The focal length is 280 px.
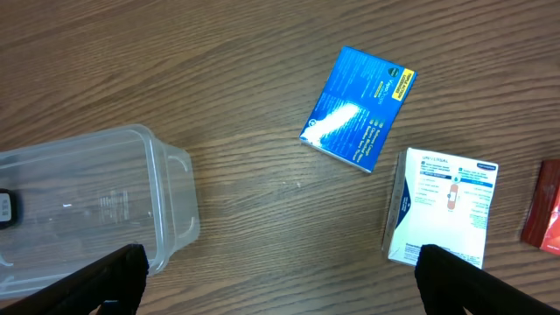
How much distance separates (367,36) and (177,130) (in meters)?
0.254

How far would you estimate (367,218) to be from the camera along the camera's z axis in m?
0.306

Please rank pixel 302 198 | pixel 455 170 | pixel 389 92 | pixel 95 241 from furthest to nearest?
pixel 95 241, pixel 302 198, pixel 389 92, pixel 455 170

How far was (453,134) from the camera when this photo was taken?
0.301 m

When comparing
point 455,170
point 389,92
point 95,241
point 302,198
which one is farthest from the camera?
point 95,241

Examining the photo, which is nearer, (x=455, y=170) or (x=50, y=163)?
(x=455, y=170)

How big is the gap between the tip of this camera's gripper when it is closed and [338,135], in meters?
0.214

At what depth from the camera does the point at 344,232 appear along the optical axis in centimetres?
30.9

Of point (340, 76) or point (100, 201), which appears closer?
point (340, 76)

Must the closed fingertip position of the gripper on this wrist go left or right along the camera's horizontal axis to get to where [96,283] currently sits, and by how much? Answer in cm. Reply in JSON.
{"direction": "left", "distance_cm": 4.6}

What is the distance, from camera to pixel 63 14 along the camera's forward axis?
400 mm

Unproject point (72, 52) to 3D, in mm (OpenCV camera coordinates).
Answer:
(-285, -145, 390)

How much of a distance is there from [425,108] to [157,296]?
1.232 ft

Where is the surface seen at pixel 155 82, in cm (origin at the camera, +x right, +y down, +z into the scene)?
(-15.7, -9.5, 36.5)

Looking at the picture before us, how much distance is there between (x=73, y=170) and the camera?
0.370 meters

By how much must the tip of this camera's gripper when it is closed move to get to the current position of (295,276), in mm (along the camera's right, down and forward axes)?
(20, 97, 218)

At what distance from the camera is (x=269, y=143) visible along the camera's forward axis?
332 mm

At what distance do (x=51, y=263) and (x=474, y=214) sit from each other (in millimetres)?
489

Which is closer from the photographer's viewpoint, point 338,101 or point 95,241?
point 338,101

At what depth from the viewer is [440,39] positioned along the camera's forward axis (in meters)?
0.313

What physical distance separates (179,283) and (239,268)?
7.5cm

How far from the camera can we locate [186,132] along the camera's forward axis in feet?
1.149

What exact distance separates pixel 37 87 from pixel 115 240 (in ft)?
0.806

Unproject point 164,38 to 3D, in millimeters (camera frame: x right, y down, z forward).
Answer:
(-148, -154, 369)

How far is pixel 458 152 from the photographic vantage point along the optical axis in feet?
0.978

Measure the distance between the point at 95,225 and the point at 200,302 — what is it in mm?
166

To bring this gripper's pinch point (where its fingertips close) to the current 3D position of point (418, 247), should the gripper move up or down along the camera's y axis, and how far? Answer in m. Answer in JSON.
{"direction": "down", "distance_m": 0.050}
